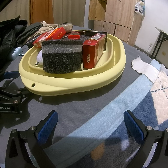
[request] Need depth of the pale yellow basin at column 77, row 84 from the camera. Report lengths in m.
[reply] It's about 0.101 m away.
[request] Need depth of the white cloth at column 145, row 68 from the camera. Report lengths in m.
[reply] It's about 0.157 m away.
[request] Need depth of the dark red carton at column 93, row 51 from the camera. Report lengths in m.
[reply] It's about 0.122 m away.
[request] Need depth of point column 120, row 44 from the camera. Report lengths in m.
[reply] It's about 0.166 m away.
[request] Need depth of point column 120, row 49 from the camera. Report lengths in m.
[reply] It's about 0.153 m away.
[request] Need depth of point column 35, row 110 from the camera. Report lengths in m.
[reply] It's about 0.114 m away.
